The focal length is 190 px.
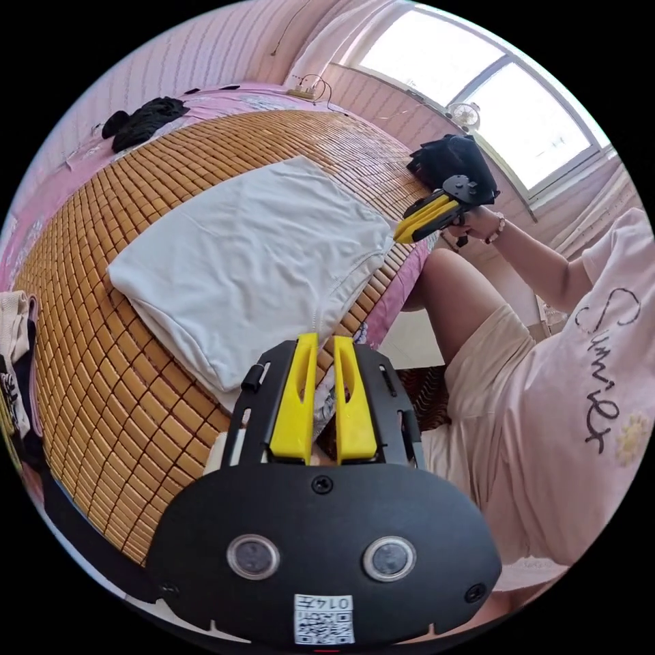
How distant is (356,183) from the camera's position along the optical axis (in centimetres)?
37.7

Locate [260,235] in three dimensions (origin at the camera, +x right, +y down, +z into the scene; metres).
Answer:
(-0.096, -0.139, 0.241)

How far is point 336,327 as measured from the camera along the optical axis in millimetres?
251

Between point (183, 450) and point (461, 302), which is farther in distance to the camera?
point (461, 302)

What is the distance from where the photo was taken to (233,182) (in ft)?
0.838

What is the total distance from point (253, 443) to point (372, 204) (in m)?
0.471

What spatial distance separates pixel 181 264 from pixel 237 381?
16.2 centimetres

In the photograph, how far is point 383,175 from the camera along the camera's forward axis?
0.448 meters

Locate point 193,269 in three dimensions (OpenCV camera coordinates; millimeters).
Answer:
(-167, -80, 194)

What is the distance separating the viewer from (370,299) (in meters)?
0.286

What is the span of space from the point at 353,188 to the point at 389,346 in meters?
0.716

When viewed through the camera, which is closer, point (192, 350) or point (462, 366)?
point (192, 350)

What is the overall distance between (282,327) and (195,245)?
163 mm

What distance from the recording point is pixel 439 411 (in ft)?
1.009

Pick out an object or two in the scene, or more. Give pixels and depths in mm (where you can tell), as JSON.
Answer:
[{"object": "bamboo mat", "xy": [103, 381]}, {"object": "bright window", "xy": [477, 88]}, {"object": "white short sleeve shirt", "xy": [252, 245], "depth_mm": 232}]

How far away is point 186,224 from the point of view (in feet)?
0.670

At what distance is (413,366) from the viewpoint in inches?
36.60

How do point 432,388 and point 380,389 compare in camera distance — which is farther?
point 432,388
